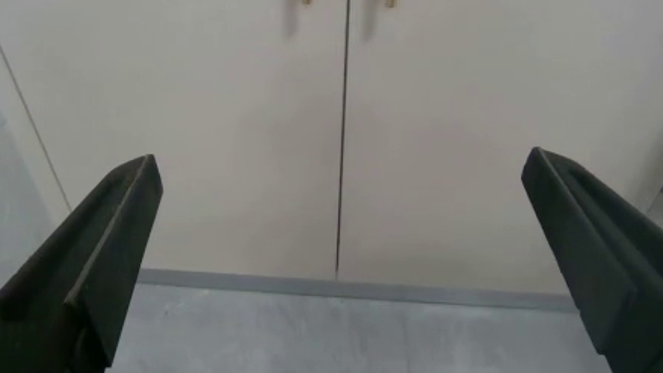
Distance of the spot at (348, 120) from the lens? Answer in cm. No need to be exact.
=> Around 57 cm.
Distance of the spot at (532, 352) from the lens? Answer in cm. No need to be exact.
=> Around 80 cm.
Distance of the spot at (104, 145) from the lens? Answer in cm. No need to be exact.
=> Around 62 cm.
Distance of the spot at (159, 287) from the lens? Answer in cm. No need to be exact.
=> Around 87 cm.
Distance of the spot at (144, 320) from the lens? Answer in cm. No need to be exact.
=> Around 82 cm.
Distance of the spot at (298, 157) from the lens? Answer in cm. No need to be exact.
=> Around 61 cm.
